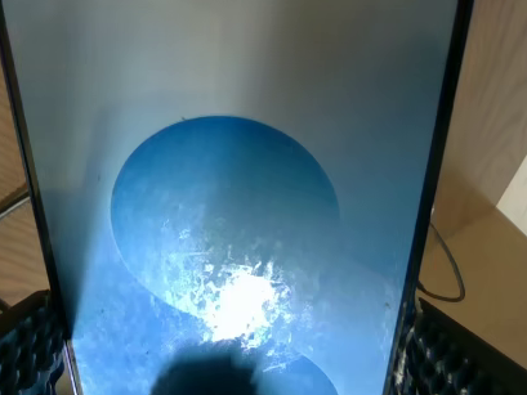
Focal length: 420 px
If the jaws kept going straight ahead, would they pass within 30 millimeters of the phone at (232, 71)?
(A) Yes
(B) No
(B) No

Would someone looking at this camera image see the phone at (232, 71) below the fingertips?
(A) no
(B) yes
(A) no

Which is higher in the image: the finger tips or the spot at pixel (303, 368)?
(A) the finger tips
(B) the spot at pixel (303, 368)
(A) the finger tips

